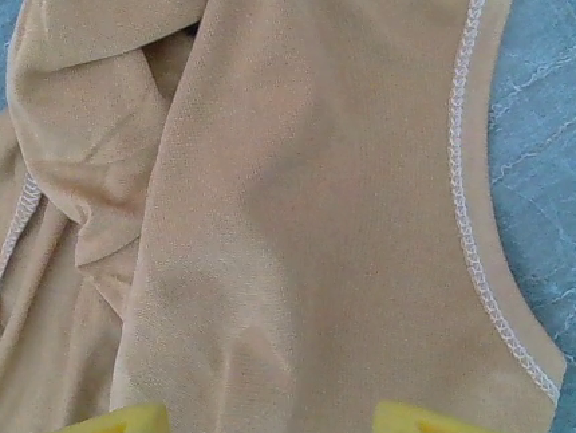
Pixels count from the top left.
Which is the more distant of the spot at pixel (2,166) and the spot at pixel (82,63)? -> the spot at pixel (2,166)
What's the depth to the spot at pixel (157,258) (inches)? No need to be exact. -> 7 in
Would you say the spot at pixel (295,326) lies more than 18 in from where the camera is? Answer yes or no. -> no
